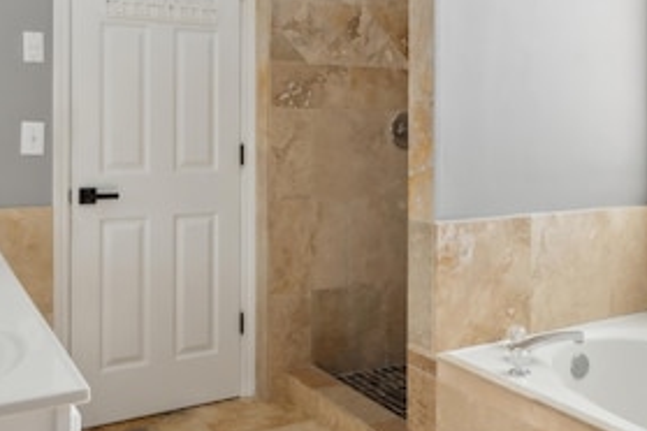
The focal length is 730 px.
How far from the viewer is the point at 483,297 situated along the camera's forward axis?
2.29 metres

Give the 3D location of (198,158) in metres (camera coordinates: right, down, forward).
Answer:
(-0.52, -0.24, 3.08)

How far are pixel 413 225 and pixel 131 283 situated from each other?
1316 mm

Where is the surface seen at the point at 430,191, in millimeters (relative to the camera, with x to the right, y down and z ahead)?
(321, -77, 2176)

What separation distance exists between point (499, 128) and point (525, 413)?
2.81 ft

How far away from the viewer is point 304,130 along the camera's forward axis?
3.17 meters

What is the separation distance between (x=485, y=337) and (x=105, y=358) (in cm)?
154

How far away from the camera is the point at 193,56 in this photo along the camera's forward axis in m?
3.01

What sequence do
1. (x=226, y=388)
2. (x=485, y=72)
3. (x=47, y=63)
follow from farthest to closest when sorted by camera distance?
(x=226, y=388) → (x=47, y=63) → (x=485, y=72)

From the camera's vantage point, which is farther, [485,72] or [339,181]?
[339,181]

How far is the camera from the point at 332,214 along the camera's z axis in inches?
129

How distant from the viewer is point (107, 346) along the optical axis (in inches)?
118

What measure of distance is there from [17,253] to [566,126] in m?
2.01

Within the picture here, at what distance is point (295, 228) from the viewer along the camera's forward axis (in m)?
3.20

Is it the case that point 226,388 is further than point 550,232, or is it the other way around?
point 226,388

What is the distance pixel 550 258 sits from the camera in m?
2.41

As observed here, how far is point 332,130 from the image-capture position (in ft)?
10.6

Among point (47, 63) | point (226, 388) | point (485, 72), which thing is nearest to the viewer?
point (485, 72)

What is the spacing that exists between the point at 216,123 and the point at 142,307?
0.80 metres

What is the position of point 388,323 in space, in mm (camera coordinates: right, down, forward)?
(309, 491, 3472)

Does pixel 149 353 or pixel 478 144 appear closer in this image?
pixel 478 144

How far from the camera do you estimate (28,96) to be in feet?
8.93

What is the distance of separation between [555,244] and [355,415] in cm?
97
